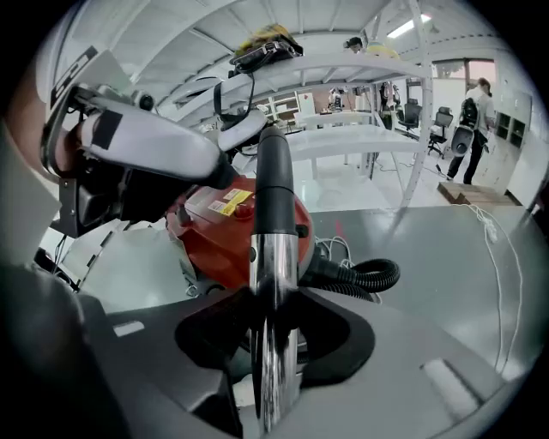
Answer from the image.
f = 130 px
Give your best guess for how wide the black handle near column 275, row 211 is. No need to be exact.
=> 29 mm
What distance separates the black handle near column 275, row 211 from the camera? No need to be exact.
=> 93 mm
